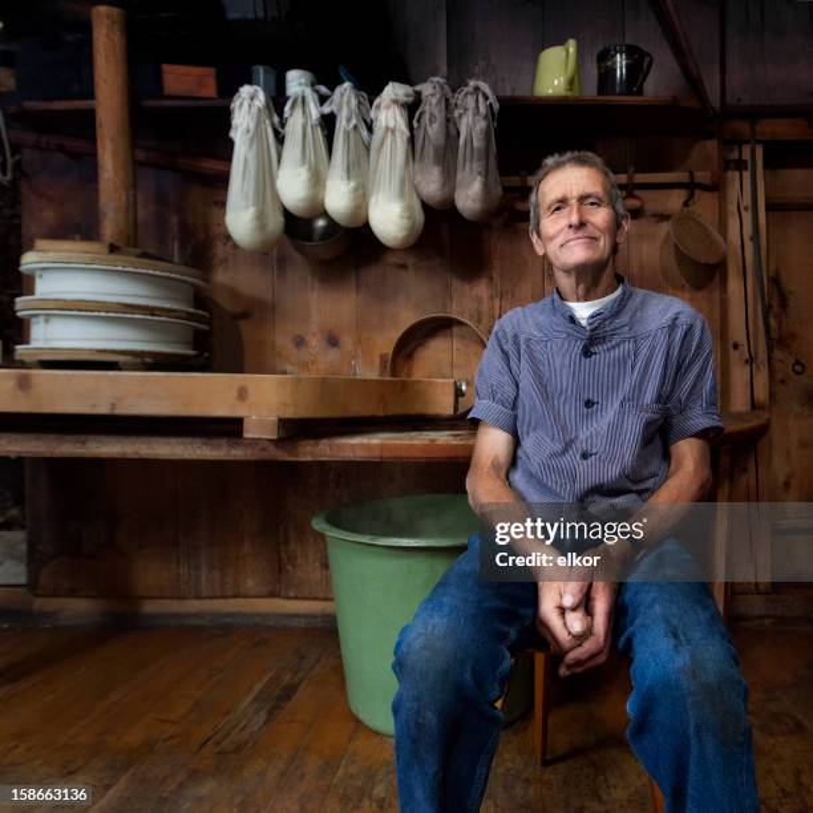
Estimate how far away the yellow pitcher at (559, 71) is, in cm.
186.7
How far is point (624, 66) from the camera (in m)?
1.865
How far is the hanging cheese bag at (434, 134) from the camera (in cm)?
178.9
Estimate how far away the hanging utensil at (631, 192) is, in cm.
204.3
